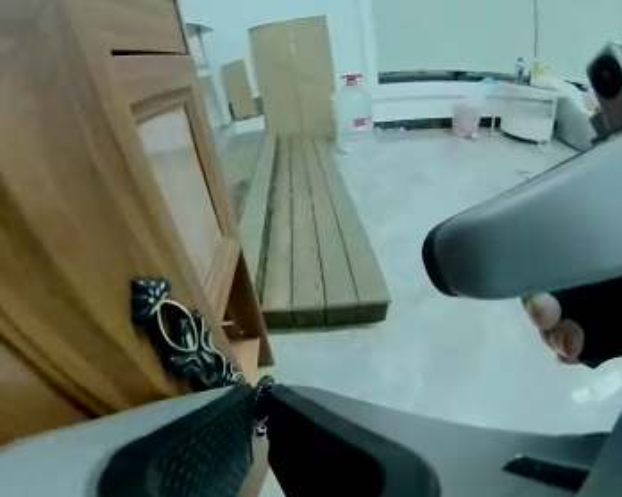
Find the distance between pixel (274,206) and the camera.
113.1cm
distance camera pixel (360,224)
97.3cm
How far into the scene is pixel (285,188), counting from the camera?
126.6cm
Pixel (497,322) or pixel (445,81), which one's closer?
pixel (497,322)
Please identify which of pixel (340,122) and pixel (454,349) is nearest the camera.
pixel (454,349)
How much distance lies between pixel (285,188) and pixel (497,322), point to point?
99.3cm
